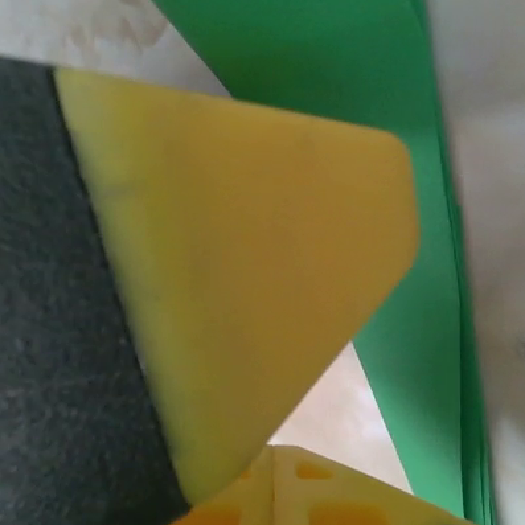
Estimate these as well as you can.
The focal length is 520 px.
Measured sideways from the fingers, the position of the green paper at (312,32) is 0.007 m right.
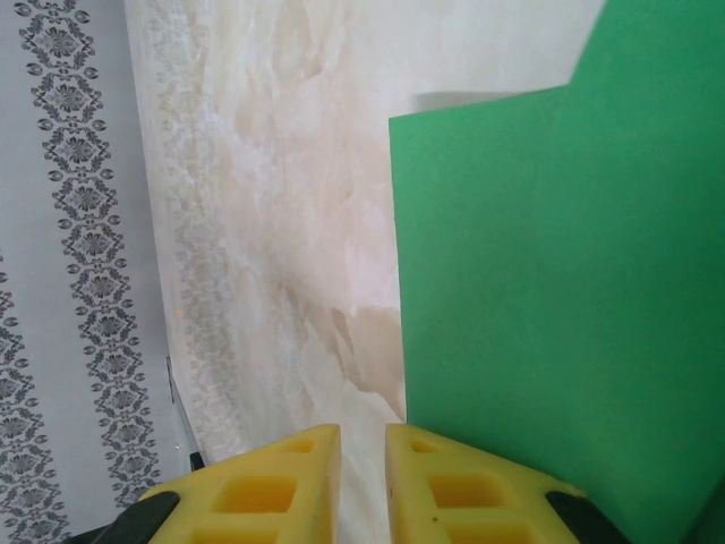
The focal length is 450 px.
Measured sideways from the fingers, the position of the green paper at (560,212) is 0.026 m right.
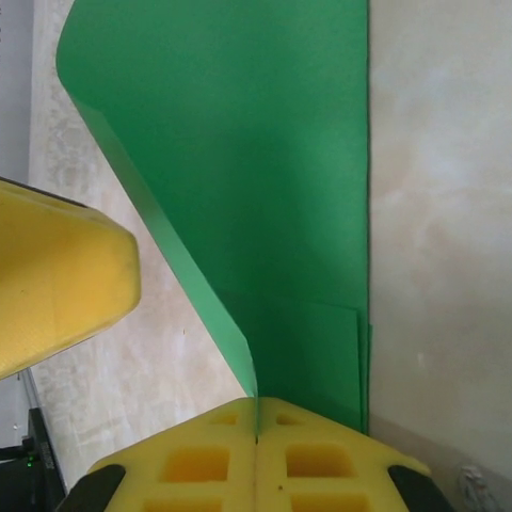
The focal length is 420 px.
Measured sideways from the fingers, the position of the green paper at (222,107) is 0.009 m left.
